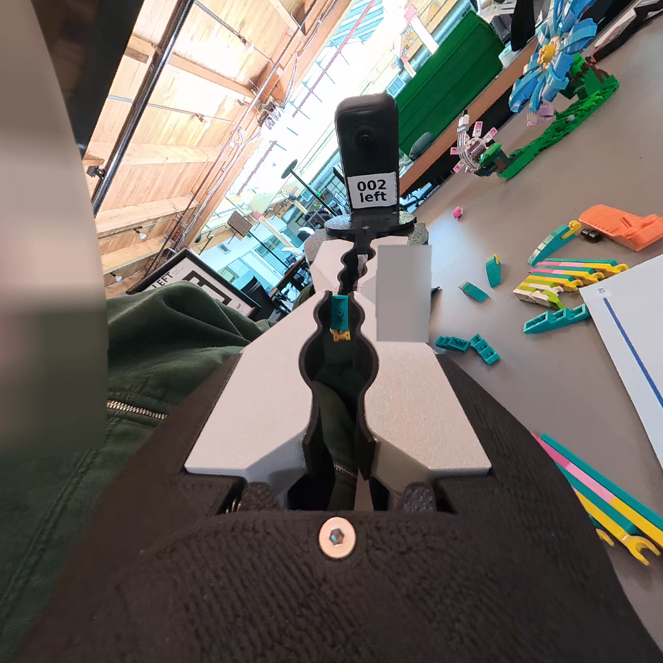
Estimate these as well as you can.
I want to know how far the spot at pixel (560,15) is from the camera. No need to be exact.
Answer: It's roughly 31 centimetres from the lens.
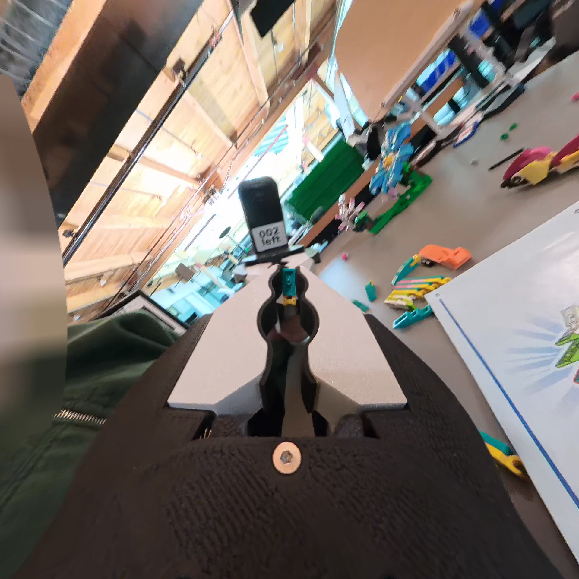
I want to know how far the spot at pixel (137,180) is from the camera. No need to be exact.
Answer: It's roughly 433 centimetres from the lens.
